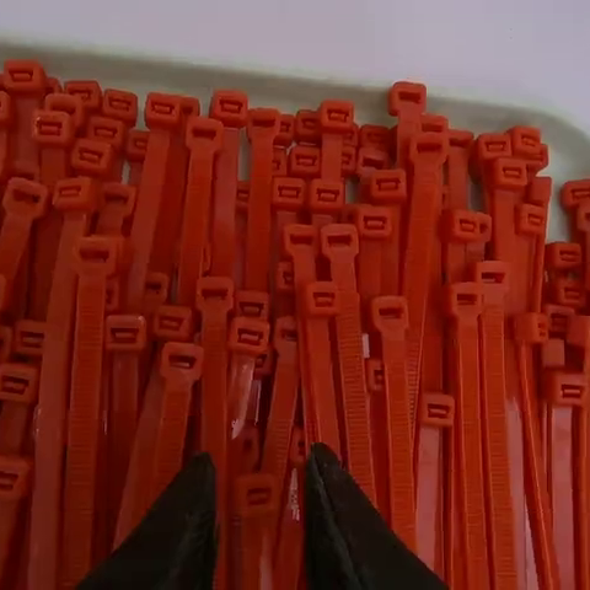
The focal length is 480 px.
Input: Compute the x-y correction (end-effector frame, no approach) needed to point the gripper at the tray located at [564, 122]. Give it in cm. Leave out the unit. Count right and up as positive.
Output: +9.1, +5.8
Input: What distance along the pointing axis separates the jaws from the tray located at [564, 122]? Give it in cm. Leave out the unit.
Output: 8.2
